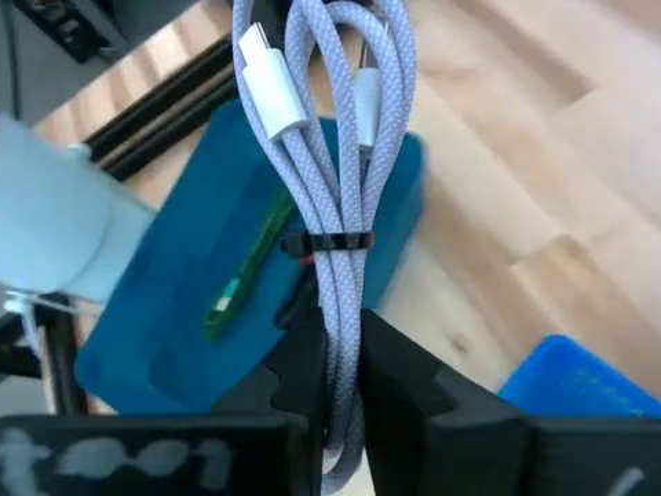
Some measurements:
1. What's the depth of the teal tray @ <190, 331> in this frame, in millimeters? A rough figure will do. Digits only.
378
2. Give the pixel coordinates of the green pen.
<251, 262>
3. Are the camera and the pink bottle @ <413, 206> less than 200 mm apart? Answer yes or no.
Not in the image
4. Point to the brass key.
Not visible
5. So how far away from us is the white plugs @ <260, 72> in this picture, in millimeters? A rough figure will do. Digits only.
90
